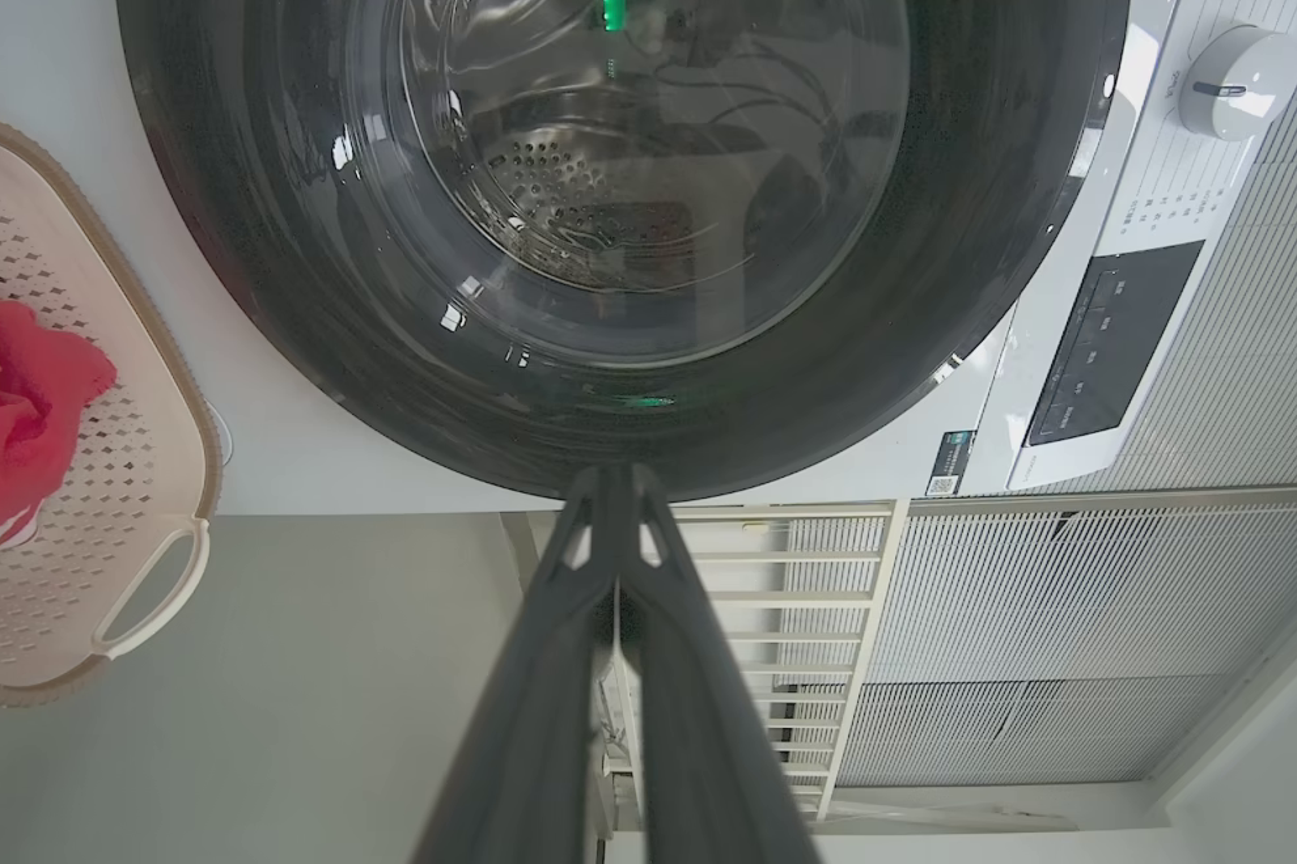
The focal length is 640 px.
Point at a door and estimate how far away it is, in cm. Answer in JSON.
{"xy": [615, 183], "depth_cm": 42.0}
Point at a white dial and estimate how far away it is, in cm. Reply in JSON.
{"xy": [1241, 79], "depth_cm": 35.8}
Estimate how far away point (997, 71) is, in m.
0.316
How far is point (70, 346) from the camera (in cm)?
37.0
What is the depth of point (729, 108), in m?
0.387
